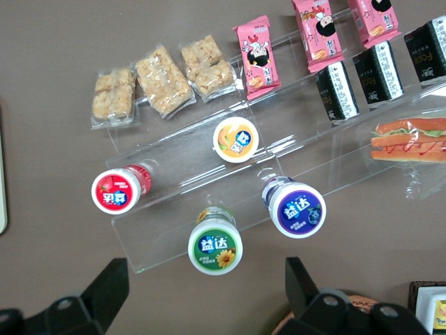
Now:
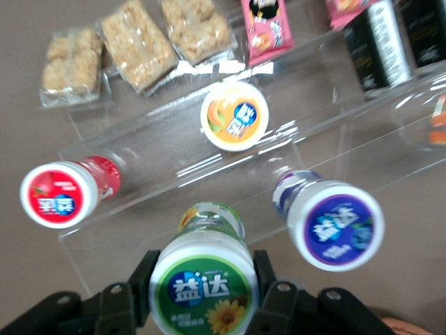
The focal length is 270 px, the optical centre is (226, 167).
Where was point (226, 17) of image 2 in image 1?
[229, 62]
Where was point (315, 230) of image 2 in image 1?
[285, 212]
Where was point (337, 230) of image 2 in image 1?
[297, 212]
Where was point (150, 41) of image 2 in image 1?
[173, 80]
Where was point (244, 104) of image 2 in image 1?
[242, 132]
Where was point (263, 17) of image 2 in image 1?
[257, 64]
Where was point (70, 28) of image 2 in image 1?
[112, 68]
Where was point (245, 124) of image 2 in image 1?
[243, 145]
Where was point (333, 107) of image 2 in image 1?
[310, 130]
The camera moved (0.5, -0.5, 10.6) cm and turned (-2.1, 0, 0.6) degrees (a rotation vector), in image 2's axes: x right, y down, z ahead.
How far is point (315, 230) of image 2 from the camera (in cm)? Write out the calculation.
Same point in image 1: (285, 212)
Lens distortion: small
Without the rotation = (285, 212) rotated by (2.1, 0, -0.6) degrees = (285, 201)
Parallax in x = 285 - 315 = -30 px
Pixels from centre = 285 - 226 = 59 px
Depth = (focal length * move right - pixels from centre * move ahead) / parallax = (270 * 0.5 - 59 * 10.6) / (-30) = (135 - 625.4) / (-30) = -490.4 / (-30) = 16.3 cm
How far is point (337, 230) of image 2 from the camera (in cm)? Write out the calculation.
Same point in image 1: (297, 212)
Lens distortion: small
Without the rotation = (297, 212) rotated by (2.1, 0, -0.6) degrees = (297, 201)
Parallax in x = 297 - 337 = -40 px
Pixels from centre = 297 - 226 = 71 px
Depth = (focal length * move right - pixels from centre * move ahead) / parallax = (270 * 0.5 - 71 * 10.6) / (-40) = (135 - 752.6) / (-40) = -617.6 / (-40) = 15.4 cm
